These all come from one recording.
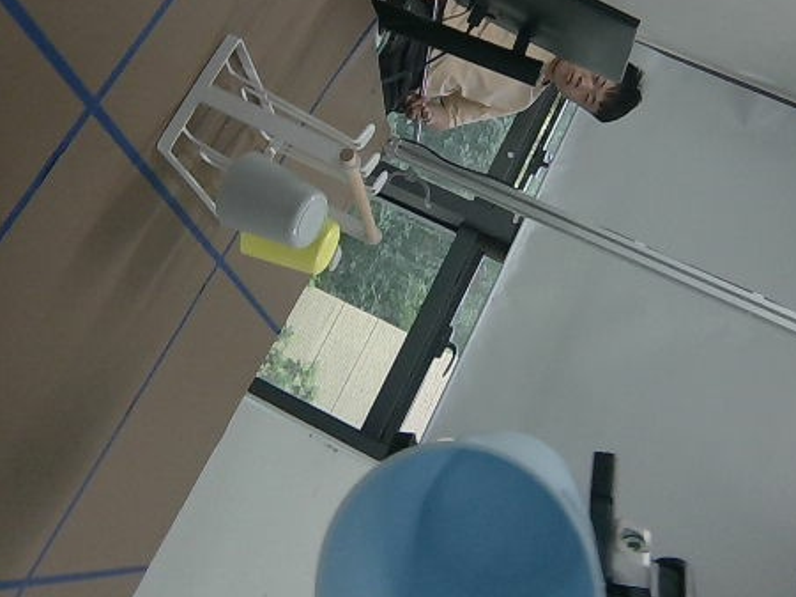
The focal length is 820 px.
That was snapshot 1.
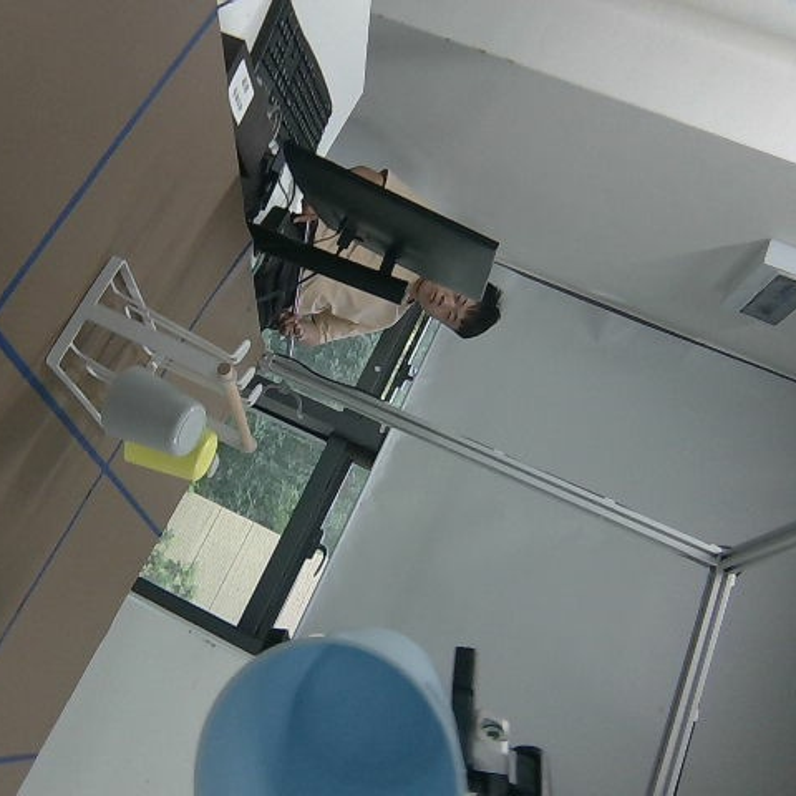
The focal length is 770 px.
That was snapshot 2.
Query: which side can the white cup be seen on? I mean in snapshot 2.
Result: left
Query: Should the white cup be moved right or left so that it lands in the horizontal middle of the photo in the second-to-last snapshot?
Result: right
